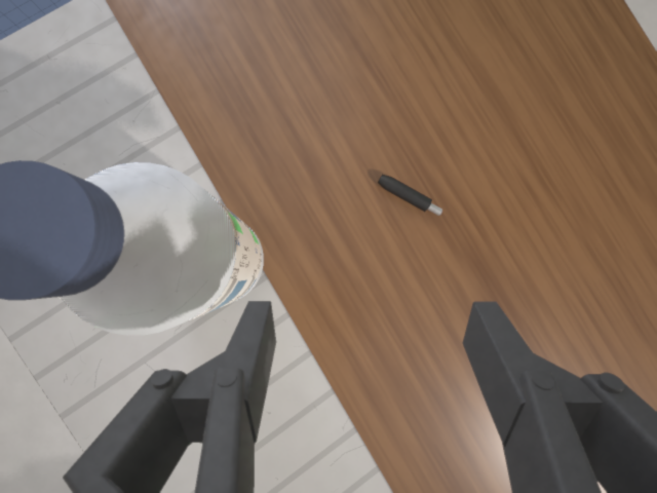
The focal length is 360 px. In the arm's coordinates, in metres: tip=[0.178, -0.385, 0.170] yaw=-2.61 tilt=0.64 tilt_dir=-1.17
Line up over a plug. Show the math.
Plug: pixel (408, 194)
Going straight down, the gripper lands at: (332, 294)
Gap right in the image: about 0.054 m
Gap up in the image: about 0.073 m
Image right, in the arm's axes = (cos(yaw), sin(yaw)) = (cos(-2.61), sin(-2.61)) = (-0.862, -0.507)
Image up, in the arm's axes = (-sin(yaw), cos(yaw)) = (0.507, -0.862)
Move = gap right * image right + gap up * image up = 0.054 * (-0.862, -0.507) + 0.073 * (0.507, -0.862) = (-0.010, -0.090) m
Goal = tip + move = (0.178, -0.385) + (-0.010, -0.090) = (0.168, -0.475) m
Distance to move = sqrt((-0.010)^2 + (-0.090)^2) = 0.091 m
Lined up already (within 0.02 m)? 0.091 >= 0.02, so no
